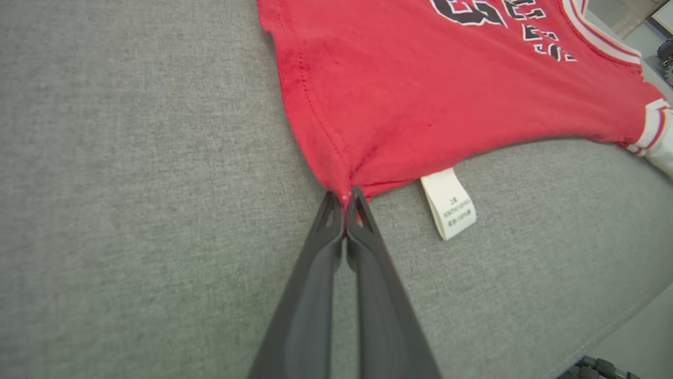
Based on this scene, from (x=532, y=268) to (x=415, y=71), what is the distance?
0.431 feet

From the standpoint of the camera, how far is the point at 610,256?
0.158 meters

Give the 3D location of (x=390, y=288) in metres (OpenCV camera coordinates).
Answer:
(0.014, 0.027, 0.063)

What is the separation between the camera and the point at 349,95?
13.7cm

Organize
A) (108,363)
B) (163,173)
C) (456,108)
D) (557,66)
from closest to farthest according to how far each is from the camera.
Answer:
(108,363)
(163,173)
(456,108)
(557,66)

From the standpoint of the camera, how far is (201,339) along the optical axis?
84 millimetres

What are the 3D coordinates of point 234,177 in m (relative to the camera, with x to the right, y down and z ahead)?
(-0.042, -0.001, 0.105)

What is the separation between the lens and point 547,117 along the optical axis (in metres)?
0.178

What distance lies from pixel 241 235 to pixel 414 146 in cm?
9.5

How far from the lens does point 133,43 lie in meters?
0.117

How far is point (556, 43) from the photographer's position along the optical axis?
9.28 inches

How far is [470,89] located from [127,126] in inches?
7.50

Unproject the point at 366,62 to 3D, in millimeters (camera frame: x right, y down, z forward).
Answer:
(18, -69, 150)

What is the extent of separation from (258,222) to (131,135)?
6.2cm

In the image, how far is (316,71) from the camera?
0.138 metres

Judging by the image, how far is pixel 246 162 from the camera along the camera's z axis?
0.108m

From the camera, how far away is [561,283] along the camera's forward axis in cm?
13.8

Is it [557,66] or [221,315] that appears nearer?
[221,315]

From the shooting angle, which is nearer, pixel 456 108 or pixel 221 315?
pixel 221 315

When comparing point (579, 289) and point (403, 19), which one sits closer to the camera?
point (579, 289)

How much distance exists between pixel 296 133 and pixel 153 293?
0.266 feet

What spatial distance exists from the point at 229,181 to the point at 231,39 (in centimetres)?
8.2

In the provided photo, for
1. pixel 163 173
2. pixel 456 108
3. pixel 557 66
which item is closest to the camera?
pixel 163 173
